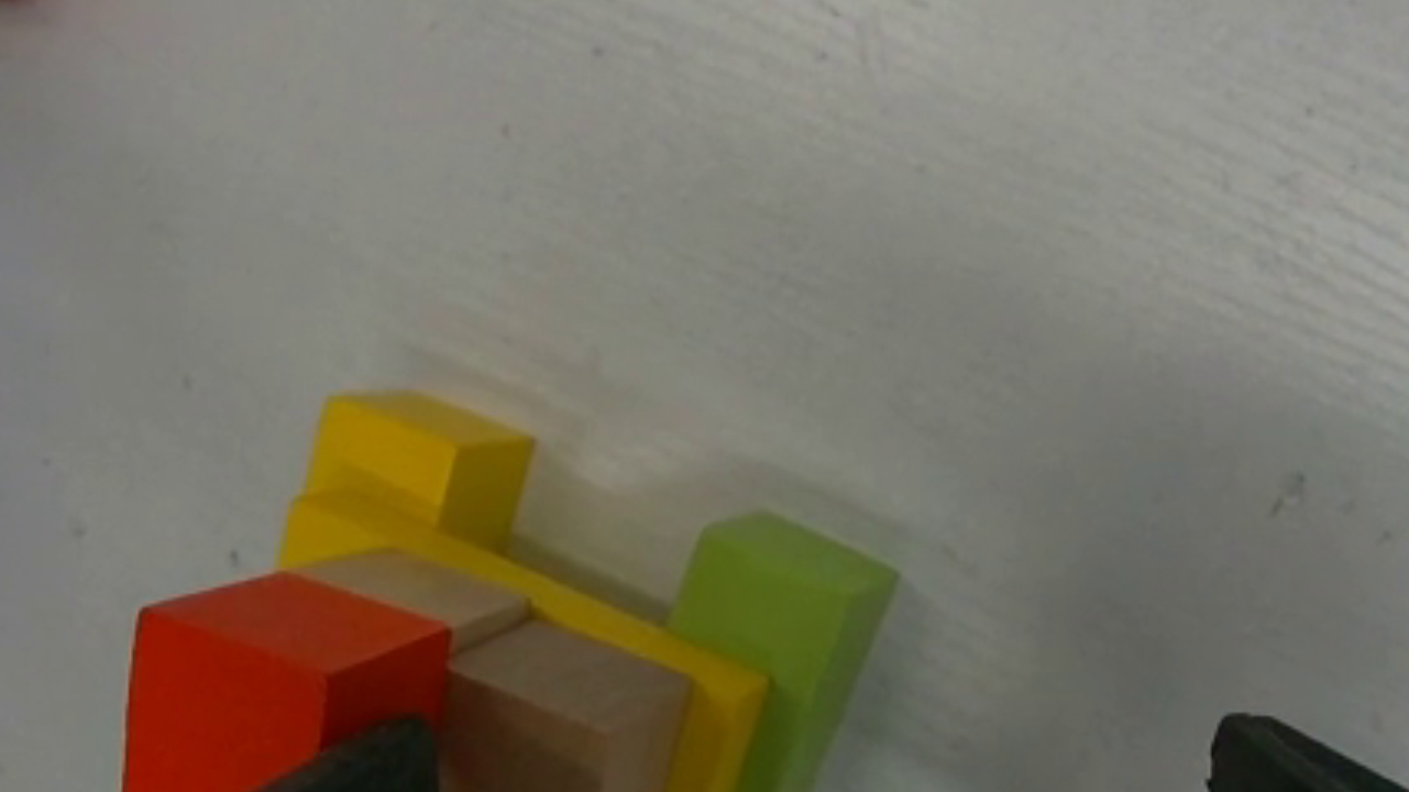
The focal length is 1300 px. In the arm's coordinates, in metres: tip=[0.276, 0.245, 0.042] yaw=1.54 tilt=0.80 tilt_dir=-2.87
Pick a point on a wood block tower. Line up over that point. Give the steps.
Wood block tower: pixel (536, 674)
Spot straight below the gripper: (936, 636)
Offset right in the picture ≈ -0.040 m
Offset up in the picture ≈ 0.002 m
Picture right, in the arm's axes = (cos(yaw), sin(yaw)) = (cos(1.54), sin(1.54)) = (0.031, 1.000)
Picture up, in the arm's axes = (-sin(yaw), cos(yaw)) = (-1.000, 0.031)
Move = offset right * picture right + offset up * picture up = -0.040 * (0.031, 1.000) + 0.002 * (-1.000, 0.031) = (-0.003, -0.040) m
New position = tip + move = (0.276, 0.245) + (-0.003, -0.040) = (0.273, 0.205) m
Distance to move = sqrt((-0.003)^2 + (-0.040)^2) = 0.040 m
Lined up to begin with (within 0.02 m)? 0.040 >= 0.02, so no
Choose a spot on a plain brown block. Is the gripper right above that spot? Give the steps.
Plain brown block: pixel (569, 754)
Spot straight below the gripper: (936, 636)
Offset right in the picture ≈ -0.032 m
Offset up in the picture ≈ -0.006 m
Picture right, in the arm's axes = (cos(yaw), sin(yaw)) = (cos(1.54), sin(1.54)) = (0.031, 1.000)
Picture up, in the arm's axes = (-sin(yaw), cos(yaw)) = (-1.000, 0.031)
Move = offset right * picture right + offset up * picture up = -0.032 * (0.031, 1.000) + (-0.006) * (-1.000, 0.031) = (0.005, -0.032) m
New position = tip + move = (0.276, 0.245) + (0.005, -0.032) = (0.281, 0.213) m
Distance to move = sqrt(0.005^2 + (-0.032)^2) = 0.032 m
Lined up (within 0.02 m)? 0.032 >= 0.02, so no
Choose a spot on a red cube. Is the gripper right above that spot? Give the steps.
Red cube: pixel (272, 688)
Spot straight below the gripper: (936, 636)
Offset right in the picture ≈ -0.054 m
Offset up in the picture ≈ 0.005 m (measured parallel to the ground, though from here the point appears below the landing spot)
Picture right, in the arm's axes = (cos(yaw), sin(yaw)) = (cos(1.54), sin(1.54)) = (0.031, 1.000)
Picture up, in the arm's axes = (-sin(yaw), cos(yaw)) = (-1.000, 0.031)
Move = offset right * picture right + offset up * picture up = -0.054 * (0.031, 1.000) + 0.005 * (-1.000, 0.031) = (-0.007, -0.054) m
New position = tip + move = (0.276, 0.245) + (-0.007, -0.054) = (0.269, 0.191) m
Distance to move = sqrt((-0.007)^2 + (-0.054)^2) = 0.054 m
Lined up (within 0.02 m)? 0.054 >= 0.02, so no
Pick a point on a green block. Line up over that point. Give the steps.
Green block: pixel (793, 658)
Spot straight below the gripper: (936, 636)
Offset right in the picture ≈ -0.015 m
Offset up in the picture ≈ 0.000 m
Picture right, in the arm's axes = (cos(yaw), sin(yaw)) = (cos(1.54), sin(1.54)) = (0.031, 1.000)
Picture up, in the arm's axes = (-sin(yaw), cos(yaw)) = (-1.000, 0.031)
Move = offset right * picture right + offset up * picture up = -0.015 * (0.031, 1.000) + 0.000 * (-1.000, 0.031) = (0.000, -0.015) m
New position = tip + move = (0.276, 0.245) + (0.000, -0.015) = (0.276, 0.230) m
Distance to move = sqrt(0.000^2 + (-0.015)^2) = 0.015 m
Lined up to begin with (within 0.02 m)? 0.015 < 0.02, so yes
